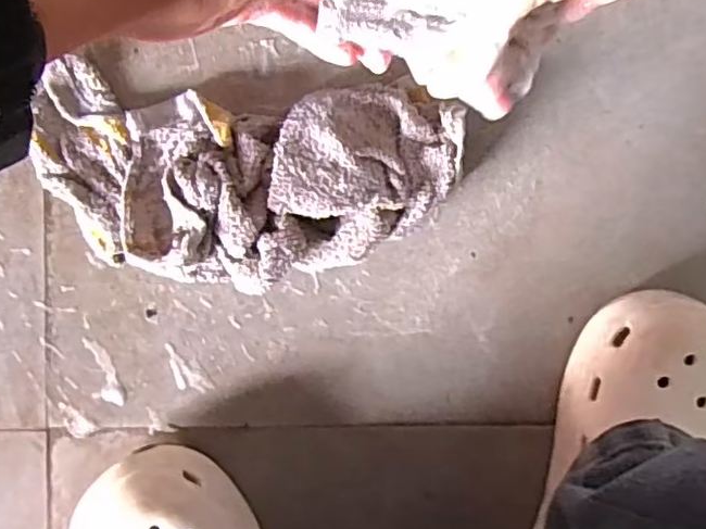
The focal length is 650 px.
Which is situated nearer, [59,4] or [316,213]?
[59,4]

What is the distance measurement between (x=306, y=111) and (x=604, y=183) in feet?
0.646

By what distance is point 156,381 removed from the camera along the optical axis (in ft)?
1.358

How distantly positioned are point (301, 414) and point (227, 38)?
0.799 feet

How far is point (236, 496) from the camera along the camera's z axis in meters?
0.418

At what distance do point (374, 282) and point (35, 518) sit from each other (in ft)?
0.861

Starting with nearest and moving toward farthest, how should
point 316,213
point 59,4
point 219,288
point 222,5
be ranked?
point 59,4 < point 222,5 < point 316,213 < point 219,288

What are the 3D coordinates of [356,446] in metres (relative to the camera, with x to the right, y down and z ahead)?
(0.001, 0.116, 0.437)

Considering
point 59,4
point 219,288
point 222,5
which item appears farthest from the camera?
point 219,288

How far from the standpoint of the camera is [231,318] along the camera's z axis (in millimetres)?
414

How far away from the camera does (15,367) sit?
400 mm

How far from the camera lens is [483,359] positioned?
0.437 meters

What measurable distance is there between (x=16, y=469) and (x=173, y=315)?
5.47 inches

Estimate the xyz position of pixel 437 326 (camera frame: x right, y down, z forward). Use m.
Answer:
(0.052, 0.038, 0.431)

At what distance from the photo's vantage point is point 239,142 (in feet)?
1.214

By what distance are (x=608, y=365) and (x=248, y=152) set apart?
0.812 ft

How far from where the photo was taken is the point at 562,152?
0.426m

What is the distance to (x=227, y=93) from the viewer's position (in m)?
0.392

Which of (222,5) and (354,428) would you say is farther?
(354,428)

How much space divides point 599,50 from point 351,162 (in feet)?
0.591

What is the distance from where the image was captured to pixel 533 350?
44.1cm

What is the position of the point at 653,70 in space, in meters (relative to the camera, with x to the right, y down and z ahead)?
(0.188, -0.124, 0.424)
